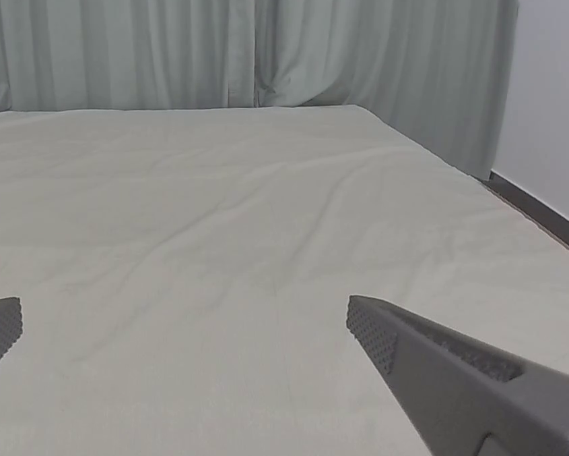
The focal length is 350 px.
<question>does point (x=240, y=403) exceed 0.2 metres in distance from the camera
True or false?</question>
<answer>True.</answer>
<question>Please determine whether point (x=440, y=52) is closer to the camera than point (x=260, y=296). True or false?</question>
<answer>False.</answer>
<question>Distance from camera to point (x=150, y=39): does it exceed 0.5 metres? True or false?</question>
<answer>True.</answer>
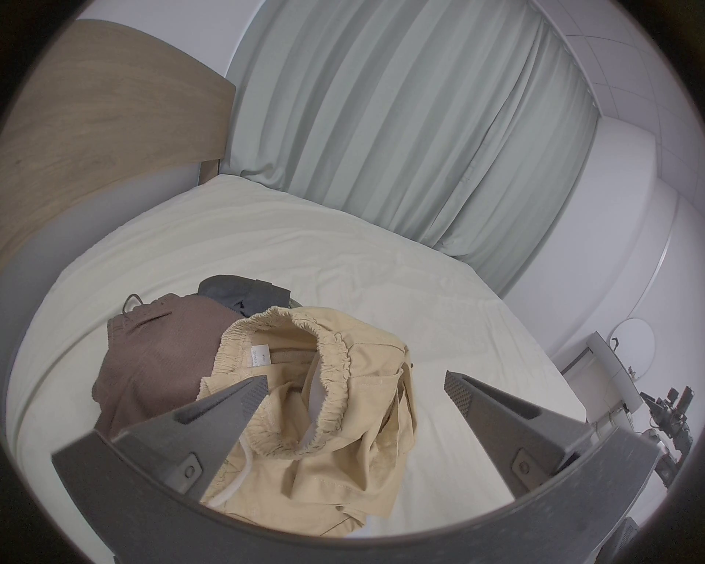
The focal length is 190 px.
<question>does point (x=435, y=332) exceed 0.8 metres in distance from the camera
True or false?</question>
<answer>False.</answer>
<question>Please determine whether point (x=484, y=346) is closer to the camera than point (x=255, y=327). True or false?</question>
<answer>False.</answer>
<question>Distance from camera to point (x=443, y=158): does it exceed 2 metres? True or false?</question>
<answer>False.</answer>
